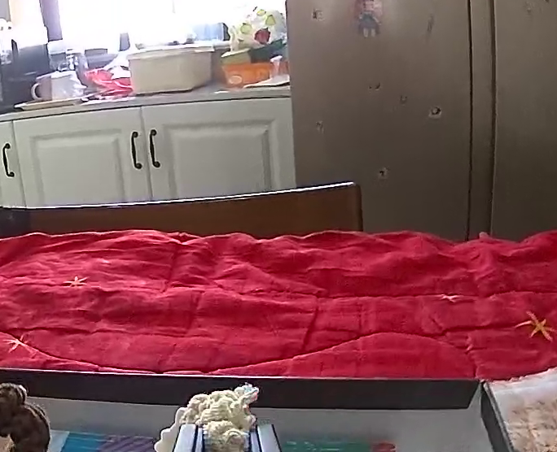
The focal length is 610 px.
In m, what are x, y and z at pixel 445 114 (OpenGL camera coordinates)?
(0.362, 0.247, -1.273)

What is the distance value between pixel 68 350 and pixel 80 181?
5.023 ft

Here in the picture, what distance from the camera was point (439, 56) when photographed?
123.8cm

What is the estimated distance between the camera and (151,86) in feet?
5.881

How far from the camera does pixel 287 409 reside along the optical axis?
0.266m

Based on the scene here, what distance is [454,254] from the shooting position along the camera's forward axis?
0.489 metres

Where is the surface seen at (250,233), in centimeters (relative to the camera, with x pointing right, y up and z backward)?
(-3.2, -0.8, -68.7)

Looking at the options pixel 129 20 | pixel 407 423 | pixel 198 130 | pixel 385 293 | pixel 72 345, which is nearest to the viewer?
pixel 407 423

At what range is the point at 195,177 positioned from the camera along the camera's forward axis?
1764 mm

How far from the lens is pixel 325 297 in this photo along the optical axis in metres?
0.437

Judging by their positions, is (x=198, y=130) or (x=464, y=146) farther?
(x=198, y=130)

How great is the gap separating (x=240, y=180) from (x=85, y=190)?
494mm

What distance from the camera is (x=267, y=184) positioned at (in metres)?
1.743

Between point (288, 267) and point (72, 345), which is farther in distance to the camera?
point (288, 267)

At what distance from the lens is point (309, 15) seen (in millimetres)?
1248

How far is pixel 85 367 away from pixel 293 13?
106.2 cm

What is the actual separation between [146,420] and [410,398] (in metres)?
0.124

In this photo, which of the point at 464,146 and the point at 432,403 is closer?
the point at 432,403

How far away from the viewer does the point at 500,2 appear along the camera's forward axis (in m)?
1.183

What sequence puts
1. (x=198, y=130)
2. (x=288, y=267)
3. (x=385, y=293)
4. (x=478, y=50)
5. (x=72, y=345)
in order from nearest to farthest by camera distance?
(x=72, y=345) < (x=385, y=293) < (x=288, y=267) < (x=478, y=50) < (x=198, y=130)

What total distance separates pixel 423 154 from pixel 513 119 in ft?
0.718

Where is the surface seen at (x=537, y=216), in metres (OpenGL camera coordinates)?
(0.593, 0.032, -1.301)

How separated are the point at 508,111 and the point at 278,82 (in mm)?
724
